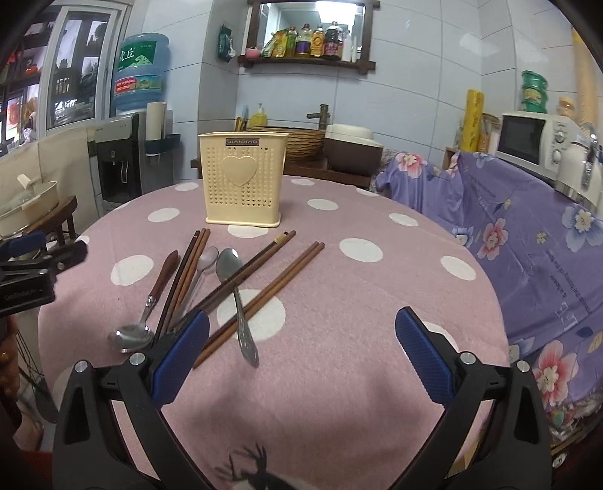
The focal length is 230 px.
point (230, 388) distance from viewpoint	5.7 inches
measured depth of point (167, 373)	2.4 inches
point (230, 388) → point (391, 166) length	35.2 inches
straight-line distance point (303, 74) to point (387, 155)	26.3 inches
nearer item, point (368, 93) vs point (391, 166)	point (391, 166)
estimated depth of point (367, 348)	7.5 inches
